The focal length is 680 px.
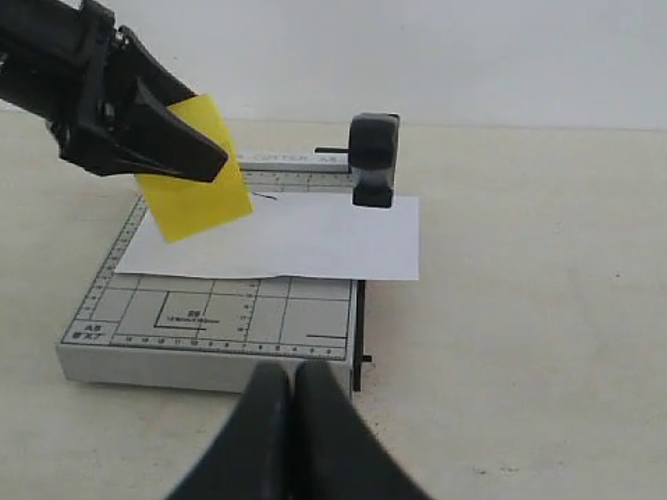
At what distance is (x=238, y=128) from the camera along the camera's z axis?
2.256 feet

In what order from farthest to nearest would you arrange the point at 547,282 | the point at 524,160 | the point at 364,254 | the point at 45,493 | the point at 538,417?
the point at 524,160 → the point at 547,282 → the point at 364,254 → the point at 538,417 → the point at 45,493

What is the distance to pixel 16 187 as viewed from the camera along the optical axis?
24.03 inches

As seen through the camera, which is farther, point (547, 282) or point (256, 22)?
point (256, 22)

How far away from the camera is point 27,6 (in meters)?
0.34

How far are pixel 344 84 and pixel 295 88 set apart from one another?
49 millimetres

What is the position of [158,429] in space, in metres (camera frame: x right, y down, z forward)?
(-0.103, 0.105, 0.402)

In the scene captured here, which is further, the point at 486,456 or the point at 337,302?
the point at 337,302

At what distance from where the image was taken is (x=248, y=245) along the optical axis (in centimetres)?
47.6

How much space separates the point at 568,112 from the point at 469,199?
161 millimetres

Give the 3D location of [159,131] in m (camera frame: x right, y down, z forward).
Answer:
(-0.096, -0.066, 0.373)

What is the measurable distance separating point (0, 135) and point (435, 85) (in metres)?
0.44

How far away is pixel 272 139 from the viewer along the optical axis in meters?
0.67

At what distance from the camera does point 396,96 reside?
26.35 inches

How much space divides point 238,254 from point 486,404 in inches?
7.31

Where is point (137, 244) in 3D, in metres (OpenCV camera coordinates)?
(-0.139, -0.004, 0.479)

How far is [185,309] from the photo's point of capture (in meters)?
0.43

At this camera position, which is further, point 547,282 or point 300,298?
point 547,282

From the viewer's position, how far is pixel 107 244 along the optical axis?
542mm

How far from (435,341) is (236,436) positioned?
1.232 ft

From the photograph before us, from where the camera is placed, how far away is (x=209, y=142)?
398 millimetres

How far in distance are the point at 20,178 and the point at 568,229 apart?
48.0cm

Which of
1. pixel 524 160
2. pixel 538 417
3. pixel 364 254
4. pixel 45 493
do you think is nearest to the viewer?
pixel 45 493
